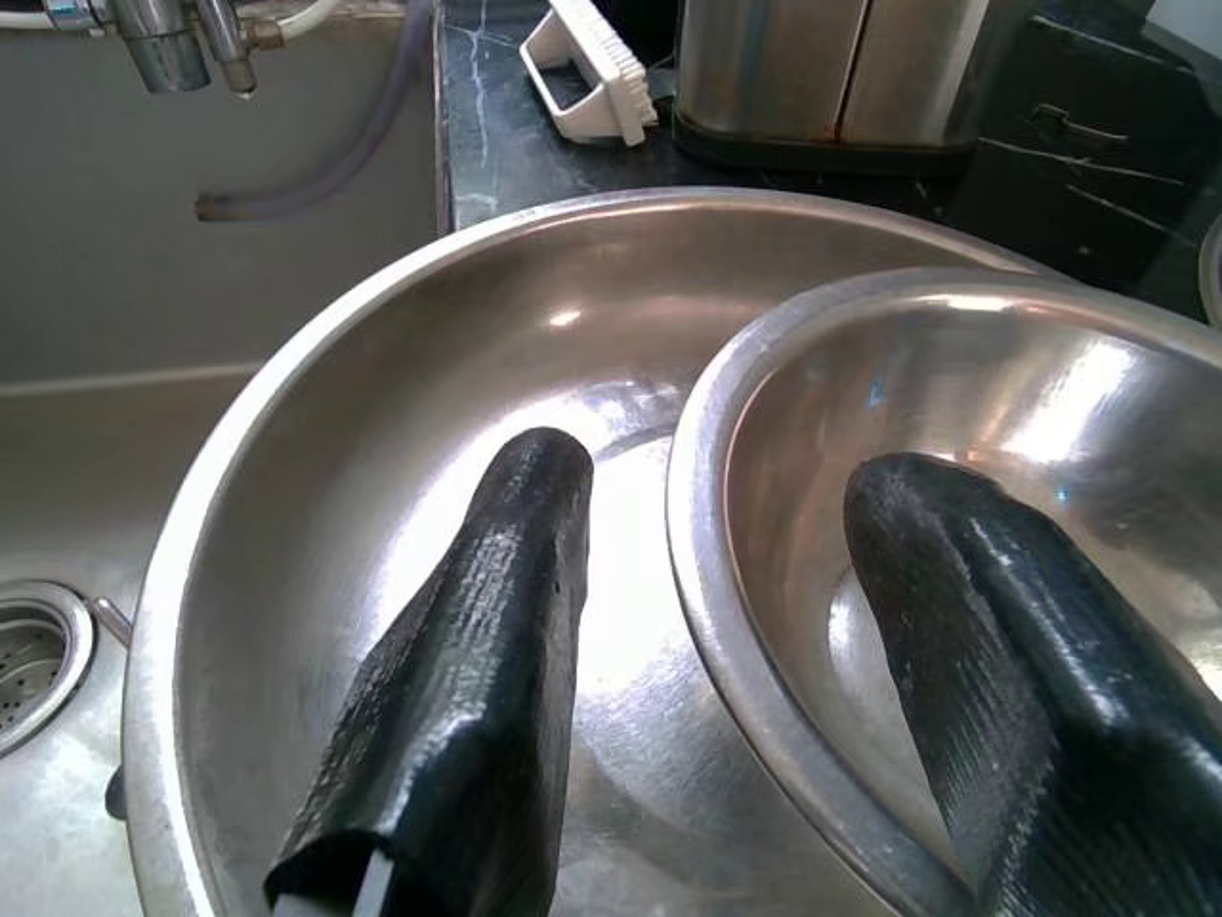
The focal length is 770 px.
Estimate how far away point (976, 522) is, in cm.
7.3
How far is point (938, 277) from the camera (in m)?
0.142
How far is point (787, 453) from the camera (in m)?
0.132
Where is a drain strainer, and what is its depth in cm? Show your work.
Pixel: (44, 619)
Edges: (46, 583), (46, 723)
Size in the image = 723 - 583 = 140 px
Real size ≈ 7.6 cm
Depth = focal length * real size / size in the image = 770 * 7.6 / 140 = 41.8 cm
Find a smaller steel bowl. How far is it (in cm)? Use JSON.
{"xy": [1075, 392], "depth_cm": 14.1}
